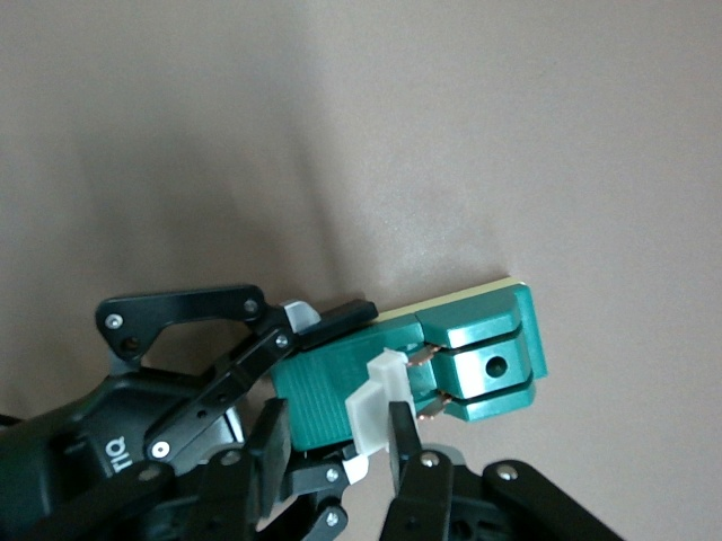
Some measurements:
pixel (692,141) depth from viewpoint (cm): 21.0
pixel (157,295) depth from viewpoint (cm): 15.7
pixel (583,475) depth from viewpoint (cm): 23.3
